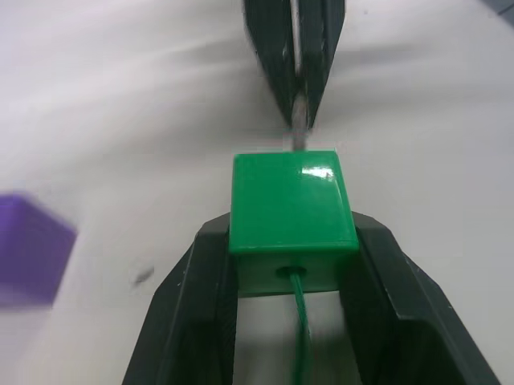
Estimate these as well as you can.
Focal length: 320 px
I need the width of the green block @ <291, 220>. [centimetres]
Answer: 2.8 cm
